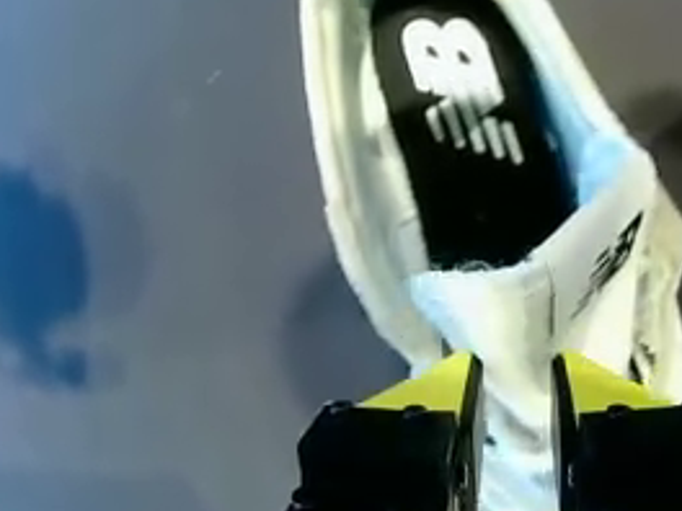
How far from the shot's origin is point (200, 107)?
0.259 metres

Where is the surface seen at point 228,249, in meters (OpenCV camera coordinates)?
(-0.055, -0.001, 0.262)

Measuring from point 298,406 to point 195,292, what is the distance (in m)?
0.074

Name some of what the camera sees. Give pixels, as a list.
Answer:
- white tongue (541,290)

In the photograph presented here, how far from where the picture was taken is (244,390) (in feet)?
0.887

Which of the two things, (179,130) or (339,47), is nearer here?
(339,47)

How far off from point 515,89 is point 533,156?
24 mm

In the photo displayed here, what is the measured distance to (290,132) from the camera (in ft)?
0.803

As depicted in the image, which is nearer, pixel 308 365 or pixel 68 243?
pixel 308 365

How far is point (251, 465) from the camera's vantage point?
0.277 meters

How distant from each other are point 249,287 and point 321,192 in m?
0.059

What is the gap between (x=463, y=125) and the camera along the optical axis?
0.184m

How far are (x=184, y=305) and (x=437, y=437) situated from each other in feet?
0.689

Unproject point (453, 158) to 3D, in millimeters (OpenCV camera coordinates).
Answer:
(40, -34, 188)

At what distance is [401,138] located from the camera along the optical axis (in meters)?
0.195

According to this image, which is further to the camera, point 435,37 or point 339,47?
point 435,37

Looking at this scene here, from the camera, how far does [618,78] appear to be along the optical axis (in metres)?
0.196

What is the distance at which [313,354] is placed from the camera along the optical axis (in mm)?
255
